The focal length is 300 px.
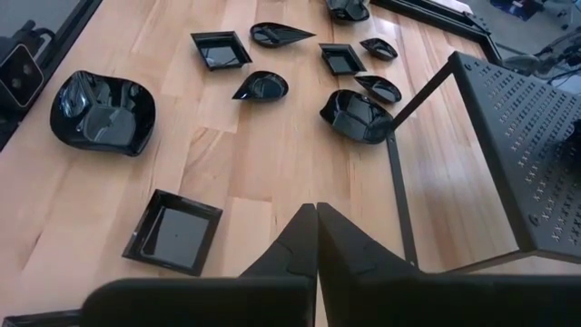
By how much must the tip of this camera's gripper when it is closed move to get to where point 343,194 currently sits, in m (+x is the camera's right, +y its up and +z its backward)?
(0.054, -0.014, -0.232)

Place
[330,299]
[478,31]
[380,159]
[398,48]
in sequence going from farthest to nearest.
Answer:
[478,31] > [398,48] > [380,159] > [330,299]

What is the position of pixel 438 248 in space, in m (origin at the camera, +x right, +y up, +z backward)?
(0.178, -0.096, -0.345)

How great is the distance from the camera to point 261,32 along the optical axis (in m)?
0.43

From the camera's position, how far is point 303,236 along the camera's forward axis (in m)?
0.08

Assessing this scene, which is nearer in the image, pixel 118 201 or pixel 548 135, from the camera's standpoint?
pixel 118 201

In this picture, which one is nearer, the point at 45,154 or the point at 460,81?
the point at 45,154

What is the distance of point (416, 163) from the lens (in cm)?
40.6

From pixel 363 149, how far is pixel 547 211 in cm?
20.1

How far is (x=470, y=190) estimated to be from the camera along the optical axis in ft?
1.36

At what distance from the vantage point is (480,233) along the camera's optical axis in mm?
378

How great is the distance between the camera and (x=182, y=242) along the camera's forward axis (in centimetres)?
25.4

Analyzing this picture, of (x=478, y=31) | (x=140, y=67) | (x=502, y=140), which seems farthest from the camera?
(x=478, y=31)

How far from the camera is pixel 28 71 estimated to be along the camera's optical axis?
0.27m

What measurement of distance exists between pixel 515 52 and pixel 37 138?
143.13 inches

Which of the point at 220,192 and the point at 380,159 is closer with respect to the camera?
the point at 220,192

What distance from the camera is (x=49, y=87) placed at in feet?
0.97

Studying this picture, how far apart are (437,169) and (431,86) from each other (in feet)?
0.41

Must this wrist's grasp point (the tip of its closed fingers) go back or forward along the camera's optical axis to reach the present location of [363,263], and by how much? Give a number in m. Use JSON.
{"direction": "back", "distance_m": 0.046}

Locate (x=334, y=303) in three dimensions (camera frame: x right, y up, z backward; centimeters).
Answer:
(1.2, -3.6, -7.7)

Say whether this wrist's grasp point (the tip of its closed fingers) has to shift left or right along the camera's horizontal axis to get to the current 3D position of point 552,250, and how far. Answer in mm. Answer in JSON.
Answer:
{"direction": "right", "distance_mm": 173}

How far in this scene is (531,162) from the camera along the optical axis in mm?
251

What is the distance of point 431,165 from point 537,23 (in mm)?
4361

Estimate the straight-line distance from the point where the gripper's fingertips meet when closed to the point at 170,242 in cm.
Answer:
18.6

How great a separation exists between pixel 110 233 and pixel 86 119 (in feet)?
0.36

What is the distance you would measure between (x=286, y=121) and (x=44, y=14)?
296 mm

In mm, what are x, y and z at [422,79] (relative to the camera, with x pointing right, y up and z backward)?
(241, 156, -524)
